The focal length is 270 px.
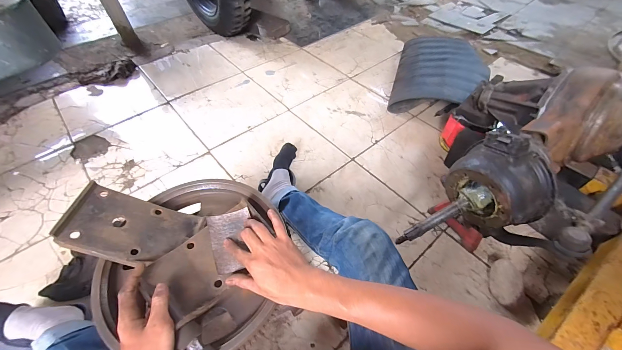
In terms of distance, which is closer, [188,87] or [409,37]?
[188,87]

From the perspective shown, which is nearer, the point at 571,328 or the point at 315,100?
the point at 571,328

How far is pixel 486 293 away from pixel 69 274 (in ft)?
3.843

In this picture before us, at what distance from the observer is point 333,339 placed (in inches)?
26.51

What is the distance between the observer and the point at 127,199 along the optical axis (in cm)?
48.8

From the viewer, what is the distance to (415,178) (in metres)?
1.004

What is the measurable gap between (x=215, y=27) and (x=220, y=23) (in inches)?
2.87

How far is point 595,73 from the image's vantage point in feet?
2.138

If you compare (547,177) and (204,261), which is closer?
(204,261)

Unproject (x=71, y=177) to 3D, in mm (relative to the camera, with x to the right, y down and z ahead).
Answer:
(-902, 10, 1013)

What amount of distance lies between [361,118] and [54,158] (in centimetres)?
126.0

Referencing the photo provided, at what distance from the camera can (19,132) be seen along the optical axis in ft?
3.739

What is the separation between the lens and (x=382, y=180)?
1001mm

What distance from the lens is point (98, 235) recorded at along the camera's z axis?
436mm

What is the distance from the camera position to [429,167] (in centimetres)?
103.6

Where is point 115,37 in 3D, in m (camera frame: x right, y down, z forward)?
(-1.221, -0.858, 1.681)

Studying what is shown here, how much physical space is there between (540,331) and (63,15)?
9.236ft

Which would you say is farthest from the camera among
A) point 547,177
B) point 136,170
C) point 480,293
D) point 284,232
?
point 136,170

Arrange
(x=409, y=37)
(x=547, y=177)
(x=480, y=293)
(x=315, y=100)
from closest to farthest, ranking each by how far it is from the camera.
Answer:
(x=547, y=177)
(x=480, y=293)
(x=315, y=100)
(x=409, y=37)

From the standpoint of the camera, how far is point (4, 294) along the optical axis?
750mm

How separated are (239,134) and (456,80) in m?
0.936

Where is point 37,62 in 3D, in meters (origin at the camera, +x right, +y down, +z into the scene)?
(-0.541, -0.223, 0.533)

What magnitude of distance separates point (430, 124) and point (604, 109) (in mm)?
584
